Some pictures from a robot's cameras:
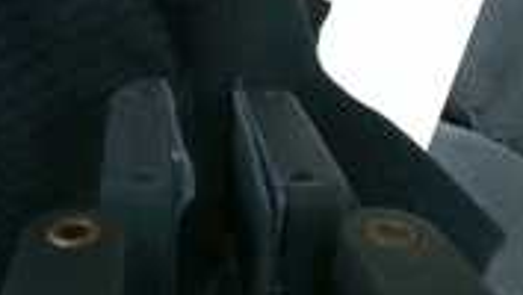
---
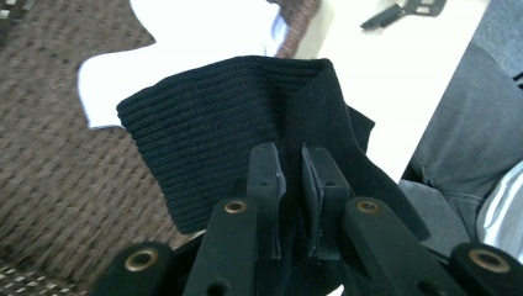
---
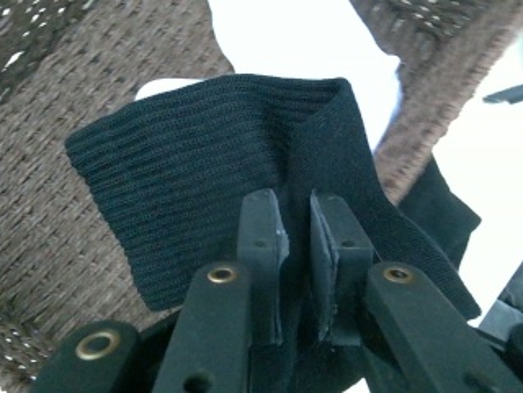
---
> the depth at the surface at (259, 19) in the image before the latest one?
255 millimetres
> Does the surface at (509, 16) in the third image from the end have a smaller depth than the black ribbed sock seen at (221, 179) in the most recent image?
no
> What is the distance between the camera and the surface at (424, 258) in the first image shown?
73 millimetres
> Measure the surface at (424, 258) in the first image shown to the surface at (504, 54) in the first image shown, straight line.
370 millimetres
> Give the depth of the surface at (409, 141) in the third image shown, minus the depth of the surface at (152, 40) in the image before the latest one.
-51 millimetres
